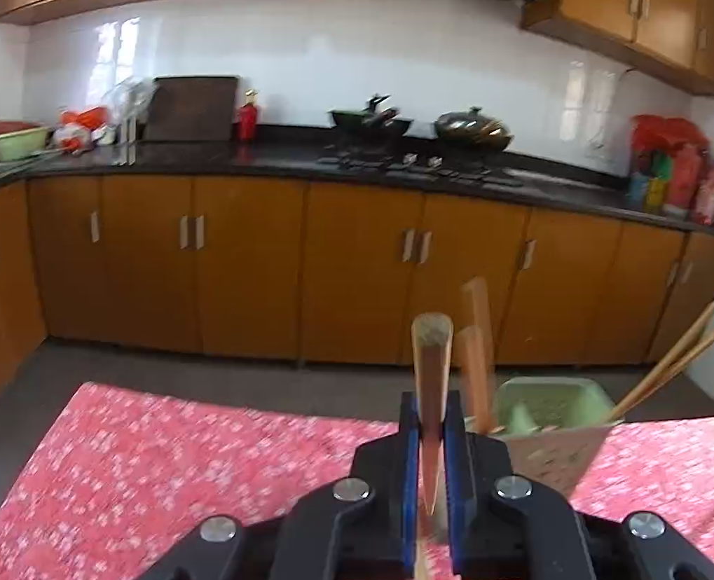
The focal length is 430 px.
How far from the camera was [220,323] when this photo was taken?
153.8 centimetres

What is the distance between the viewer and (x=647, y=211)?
1513 millimetres

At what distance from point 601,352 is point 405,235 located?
1.05 metres

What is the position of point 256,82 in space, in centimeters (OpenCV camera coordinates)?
(-47.7, -91.1, 172.4)

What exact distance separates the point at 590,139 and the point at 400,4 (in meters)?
1.15

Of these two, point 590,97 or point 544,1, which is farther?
point 590,97

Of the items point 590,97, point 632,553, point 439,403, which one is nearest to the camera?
point 632,553

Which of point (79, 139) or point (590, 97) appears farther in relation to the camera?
point (590, 97)

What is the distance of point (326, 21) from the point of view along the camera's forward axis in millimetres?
1625

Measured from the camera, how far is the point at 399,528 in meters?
0.07

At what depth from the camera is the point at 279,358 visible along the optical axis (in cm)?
161.8

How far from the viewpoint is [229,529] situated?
0.07m

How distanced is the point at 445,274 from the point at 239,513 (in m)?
1.25

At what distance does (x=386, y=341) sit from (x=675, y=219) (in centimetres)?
133.3

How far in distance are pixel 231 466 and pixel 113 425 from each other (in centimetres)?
15.8

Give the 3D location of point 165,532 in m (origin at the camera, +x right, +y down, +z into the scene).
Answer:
(-0.182, 0.211, 0.316)

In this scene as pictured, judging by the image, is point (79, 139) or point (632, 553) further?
point (79, 139)

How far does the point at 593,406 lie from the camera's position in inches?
12.59

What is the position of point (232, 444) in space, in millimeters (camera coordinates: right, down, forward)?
(-138, 163, 432)

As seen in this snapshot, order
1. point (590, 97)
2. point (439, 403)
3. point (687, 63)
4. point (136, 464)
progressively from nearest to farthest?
point (439, 403)
point (136, 464)
point (687, 63)
point (590, 97)

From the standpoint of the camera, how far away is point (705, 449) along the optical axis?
0.43 metres

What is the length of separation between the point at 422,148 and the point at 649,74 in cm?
137.0

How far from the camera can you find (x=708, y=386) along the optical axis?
158.8 cm
